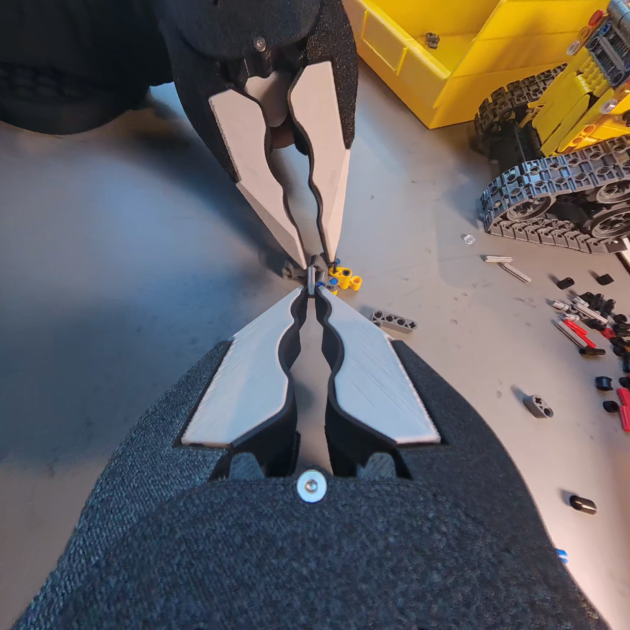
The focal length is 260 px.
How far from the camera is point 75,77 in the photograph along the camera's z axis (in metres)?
0.21

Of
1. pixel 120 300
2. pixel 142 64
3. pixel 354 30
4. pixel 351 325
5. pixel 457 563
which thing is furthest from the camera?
pixel 354 30

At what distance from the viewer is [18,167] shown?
201 millimetres

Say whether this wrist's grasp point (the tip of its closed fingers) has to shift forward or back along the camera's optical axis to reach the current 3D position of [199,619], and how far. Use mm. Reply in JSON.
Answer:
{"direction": "back", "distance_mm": 115}

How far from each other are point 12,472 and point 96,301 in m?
0.09

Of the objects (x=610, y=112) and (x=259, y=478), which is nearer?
(x=259, y=478)

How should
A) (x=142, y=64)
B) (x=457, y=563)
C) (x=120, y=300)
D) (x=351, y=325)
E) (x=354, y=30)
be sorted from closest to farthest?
1. (x=457, y=563)
2. (x=351, y=325)
3. (x=120, y=300)
4. (x=142, y=64)
5. (x=354, y=30)

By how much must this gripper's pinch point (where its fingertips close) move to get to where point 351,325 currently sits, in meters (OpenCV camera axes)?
(0.015, 0.018, -0.049)

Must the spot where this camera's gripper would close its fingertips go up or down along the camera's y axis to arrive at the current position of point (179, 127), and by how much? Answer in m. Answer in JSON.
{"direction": "up", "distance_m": 0.157}

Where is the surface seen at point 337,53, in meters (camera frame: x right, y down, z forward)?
(0.011, -0.133, 0.134)

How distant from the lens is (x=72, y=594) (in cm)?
4.1

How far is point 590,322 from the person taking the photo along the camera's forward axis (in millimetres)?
204

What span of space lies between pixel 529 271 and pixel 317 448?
224mm

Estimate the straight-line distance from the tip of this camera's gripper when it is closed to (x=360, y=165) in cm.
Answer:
16.8

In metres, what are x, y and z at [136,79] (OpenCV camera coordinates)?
(-0.160, -0.211, 0.238)

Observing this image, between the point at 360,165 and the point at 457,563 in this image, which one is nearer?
the point at 457,563

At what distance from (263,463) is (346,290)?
0.452ft

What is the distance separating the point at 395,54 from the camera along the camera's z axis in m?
0.27

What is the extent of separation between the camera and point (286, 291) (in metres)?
0.19

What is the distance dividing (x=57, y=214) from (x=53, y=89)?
0.11 m

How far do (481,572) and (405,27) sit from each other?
21.53 inches

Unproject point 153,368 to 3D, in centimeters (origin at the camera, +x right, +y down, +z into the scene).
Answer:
(-9.4, 3.1, 15.4)

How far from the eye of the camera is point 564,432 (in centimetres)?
16.9

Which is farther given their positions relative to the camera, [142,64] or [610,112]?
[142,64]

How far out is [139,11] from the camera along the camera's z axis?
0.19m

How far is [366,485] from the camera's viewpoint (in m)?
0.05

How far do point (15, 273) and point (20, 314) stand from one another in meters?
0.03
